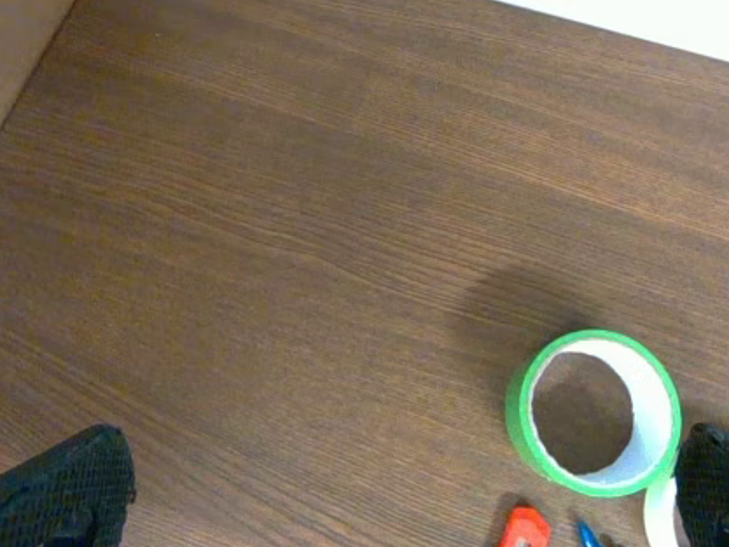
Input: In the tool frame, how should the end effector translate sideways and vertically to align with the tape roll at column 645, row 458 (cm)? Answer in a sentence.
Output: In gripper coordinates, pointing the fingers straight at the tape roll at column 645, row 458 calls for a shift of 13.5 cm right and 17.5 cm down.
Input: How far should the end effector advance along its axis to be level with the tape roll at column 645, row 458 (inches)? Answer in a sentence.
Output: The fingertips would draw even with the tape roll at column 645, row 458 after a forward move of 6.5 in.
